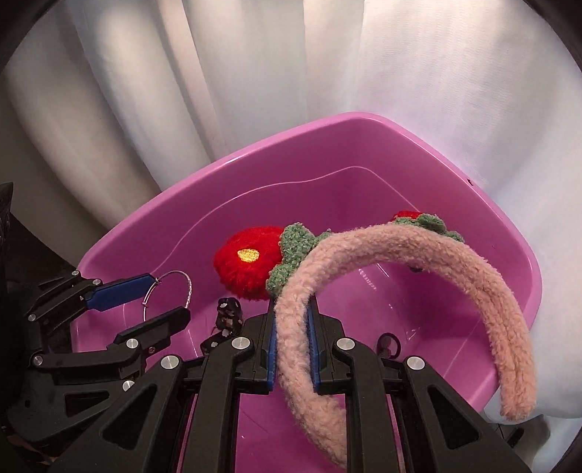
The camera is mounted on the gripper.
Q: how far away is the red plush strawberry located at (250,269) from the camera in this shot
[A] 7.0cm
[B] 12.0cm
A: [B] 12.0cm
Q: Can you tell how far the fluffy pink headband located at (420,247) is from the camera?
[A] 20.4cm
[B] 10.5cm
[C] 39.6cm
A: [B] 10.5cm
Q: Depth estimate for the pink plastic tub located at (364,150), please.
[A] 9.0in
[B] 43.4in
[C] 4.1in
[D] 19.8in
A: [A] 9.0in
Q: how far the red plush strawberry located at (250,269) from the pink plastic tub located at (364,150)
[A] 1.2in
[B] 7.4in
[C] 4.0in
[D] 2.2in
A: [B] 7.4in
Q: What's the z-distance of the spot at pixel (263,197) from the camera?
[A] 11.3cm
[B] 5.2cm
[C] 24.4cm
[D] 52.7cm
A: [C] 24.4cm
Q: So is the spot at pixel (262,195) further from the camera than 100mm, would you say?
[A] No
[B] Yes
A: [B] Yes
